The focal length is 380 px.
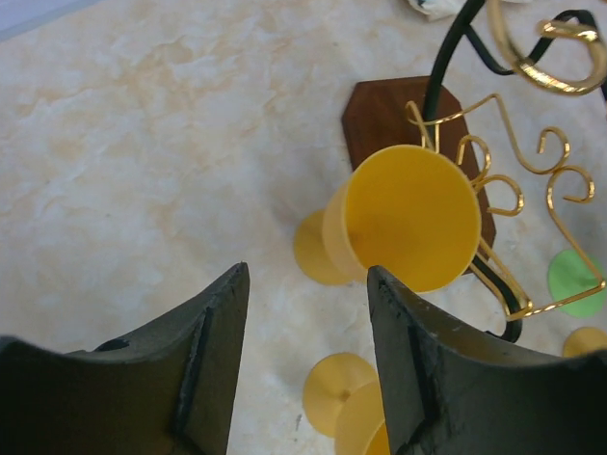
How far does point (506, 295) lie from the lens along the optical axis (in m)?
0.298

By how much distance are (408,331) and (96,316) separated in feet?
1.015

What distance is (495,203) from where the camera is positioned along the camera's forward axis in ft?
1.338

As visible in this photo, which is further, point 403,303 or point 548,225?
point 548,225

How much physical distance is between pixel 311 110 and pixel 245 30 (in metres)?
0.108

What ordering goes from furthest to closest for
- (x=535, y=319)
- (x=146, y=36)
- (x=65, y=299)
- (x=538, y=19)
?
(x=538, y=19) → (x=535, y=319) → (x=146, y=36) → (x=65, y=299)

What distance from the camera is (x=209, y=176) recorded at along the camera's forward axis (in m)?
0.355

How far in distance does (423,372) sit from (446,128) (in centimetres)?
37.1

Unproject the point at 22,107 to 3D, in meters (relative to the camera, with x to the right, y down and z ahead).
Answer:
(-0.251, -0.107, 0.335)

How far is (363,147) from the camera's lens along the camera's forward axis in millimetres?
377

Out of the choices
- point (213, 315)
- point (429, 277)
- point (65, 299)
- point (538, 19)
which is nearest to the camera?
point (213, 315)

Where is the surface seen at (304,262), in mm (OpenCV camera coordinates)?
(1, 33, 357)

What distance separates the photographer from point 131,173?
34.2 centimetres

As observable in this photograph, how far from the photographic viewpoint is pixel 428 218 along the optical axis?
249 mm

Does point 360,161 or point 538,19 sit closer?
point 360,161

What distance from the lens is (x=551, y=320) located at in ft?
1.303

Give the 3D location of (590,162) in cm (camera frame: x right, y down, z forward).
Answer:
(34.2, -7.8, 44.1)

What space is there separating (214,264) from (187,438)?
0.273 meters

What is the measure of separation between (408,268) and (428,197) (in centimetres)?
5.0

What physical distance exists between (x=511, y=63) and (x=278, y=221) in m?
0.267

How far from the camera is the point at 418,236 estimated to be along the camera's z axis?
10.12 inches

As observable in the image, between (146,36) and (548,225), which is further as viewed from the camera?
(548,225)

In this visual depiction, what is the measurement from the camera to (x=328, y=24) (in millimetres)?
406
